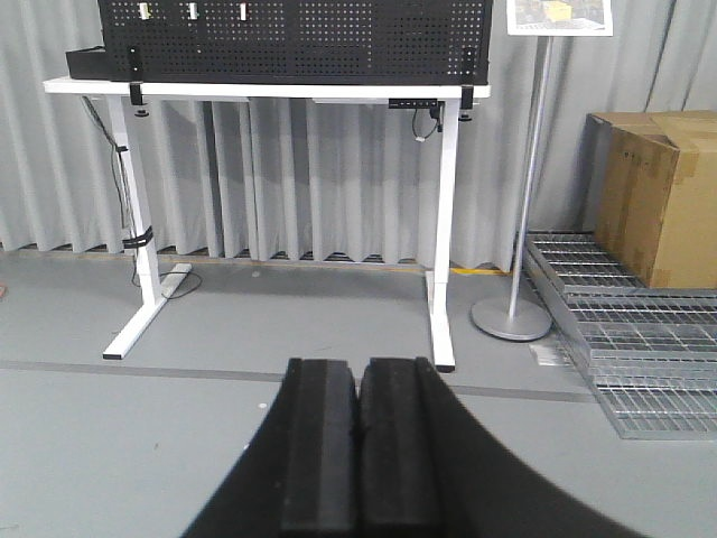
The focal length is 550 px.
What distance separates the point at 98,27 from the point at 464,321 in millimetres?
1771

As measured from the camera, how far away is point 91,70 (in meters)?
1.51

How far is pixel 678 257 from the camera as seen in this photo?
175.1 centimetres

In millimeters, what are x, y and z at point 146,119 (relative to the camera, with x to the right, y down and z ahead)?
(-846, -529, 2247)

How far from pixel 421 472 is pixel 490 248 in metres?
2.36

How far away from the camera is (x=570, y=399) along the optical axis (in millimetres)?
1577

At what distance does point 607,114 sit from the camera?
219.5 centimetres

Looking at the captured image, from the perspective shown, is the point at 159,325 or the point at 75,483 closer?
the point at 75,483

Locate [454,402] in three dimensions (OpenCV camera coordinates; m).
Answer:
(0.018, 0.028, 0.103)

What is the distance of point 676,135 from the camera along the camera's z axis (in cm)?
170.4

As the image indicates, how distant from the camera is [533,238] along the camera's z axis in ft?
7.61

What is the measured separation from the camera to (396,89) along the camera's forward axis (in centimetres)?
143.7

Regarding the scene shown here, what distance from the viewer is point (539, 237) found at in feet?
7.60

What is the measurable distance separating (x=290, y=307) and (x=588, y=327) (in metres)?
1.02

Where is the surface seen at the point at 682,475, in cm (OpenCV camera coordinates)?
(76.4, 52.8, 130.7)

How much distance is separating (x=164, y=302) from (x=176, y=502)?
3.224 ft

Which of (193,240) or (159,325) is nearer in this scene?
(159,325)

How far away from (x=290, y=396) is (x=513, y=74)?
7.086 feet

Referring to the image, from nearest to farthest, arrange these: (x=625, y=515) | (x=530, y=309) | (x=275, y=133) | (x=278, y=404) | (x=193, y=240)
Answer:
1. (x=278, y=404)
2. (x=625, y=515)
3. (x=530, y=309)
4. (x=275, y=133)
5. (x=193, y=240)

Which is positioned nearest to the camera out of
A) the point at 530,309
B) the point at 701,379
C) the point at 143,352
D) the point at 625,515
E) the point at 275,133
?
the point at 625,515

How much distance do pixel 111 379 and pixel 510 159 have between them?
5.280 feet

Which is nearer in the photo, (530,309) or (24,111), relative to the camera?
(530,309)

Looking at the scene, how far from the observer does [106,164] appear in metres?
2.33
